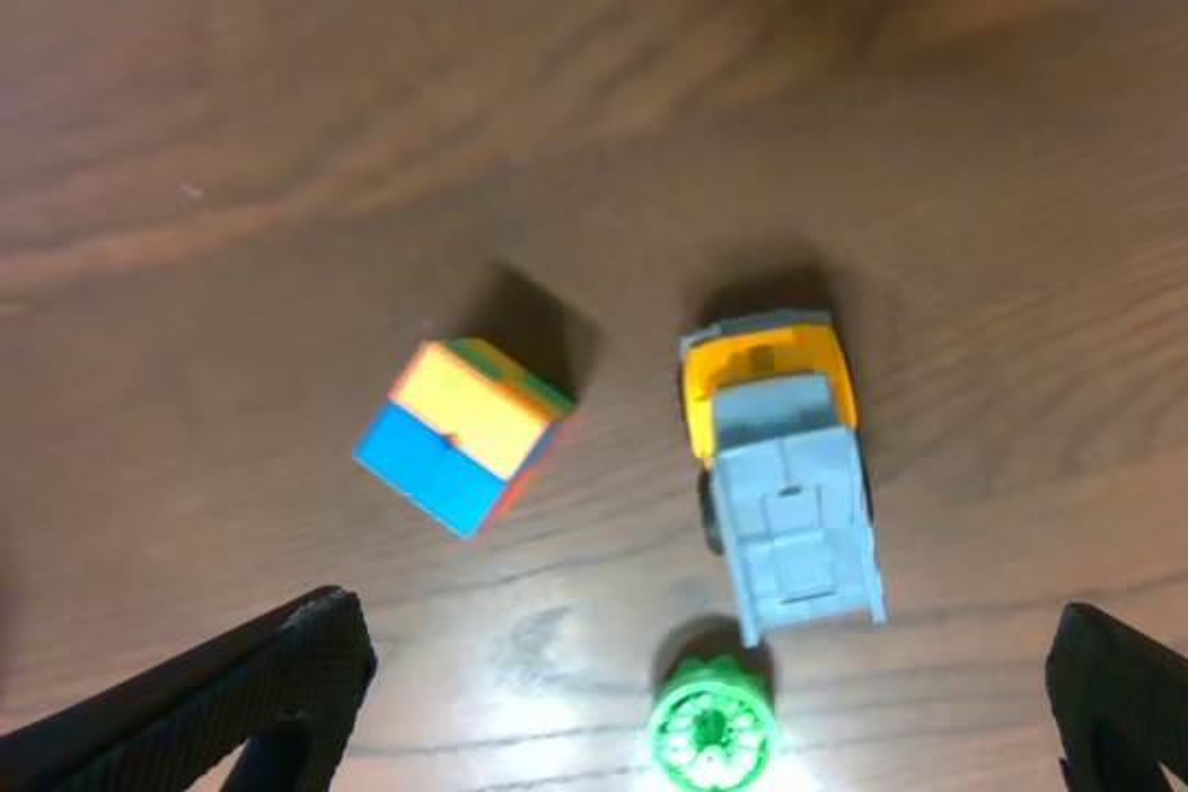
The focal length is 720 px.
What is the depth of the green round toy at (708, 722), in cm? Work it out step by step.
Real span ≈ 4.8 cm
Opposite edges: (650, 722), (775, 722)
Apparent span = 775 - 650 = 125 px
Distance = focal length · real span / apparent span = 720 · 4.8 / 125 = 27.6 cm
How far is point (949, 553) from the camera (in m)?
0.286
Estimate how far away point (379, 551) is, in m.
0.299
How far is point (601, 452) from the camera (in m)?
0.290
